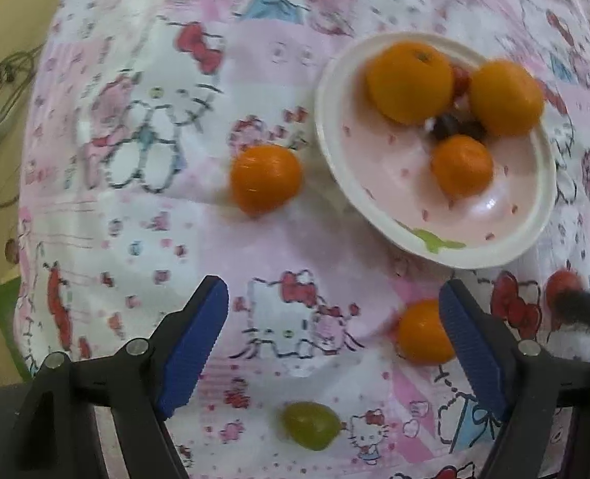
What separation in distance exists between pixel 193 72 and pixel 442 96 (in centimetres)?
17.4

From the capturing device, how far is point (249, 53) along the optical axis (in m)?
0.203

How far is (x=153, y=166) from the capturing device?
183mm

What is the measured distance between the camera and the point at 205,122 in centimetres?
19.8

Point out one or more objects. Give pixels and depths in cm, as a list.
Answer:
- pink plate (331,135): 19.2 cm
- green grape (311,424): 15.9 cm
- tomato (562,283): 15.1 cm
- pink Hello Kitty cloth (164,36): 18.6 cm

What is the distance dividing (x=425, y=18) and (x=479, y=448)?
0.358 metres

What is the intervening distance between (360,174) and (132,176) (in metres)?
0.147

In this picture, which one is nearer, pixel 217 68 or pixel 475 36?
pixel 217 68

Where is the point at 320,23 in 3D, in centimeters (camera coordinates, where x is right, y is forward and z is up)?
(1.6, 21.6, 17.3)

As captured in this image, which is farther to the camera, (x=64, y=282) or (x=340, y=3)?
(x=340, y=3)

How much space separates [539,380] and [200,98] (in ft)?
0.745

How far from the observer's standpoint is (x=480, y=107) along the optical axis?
0.633 feet

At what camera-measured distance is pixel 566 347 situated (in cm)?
17.8

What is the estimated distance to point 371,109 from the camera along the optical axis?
0.214 meters

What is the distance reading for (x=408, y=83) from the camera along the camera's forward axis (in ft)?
0.584

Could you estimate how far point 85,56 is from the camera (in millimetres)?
211

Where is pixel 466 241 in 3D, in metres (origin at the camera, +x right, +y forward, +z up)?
(0.113, 0.193, -0.004)

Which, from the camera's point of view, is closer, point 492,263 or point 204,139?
point 492,263
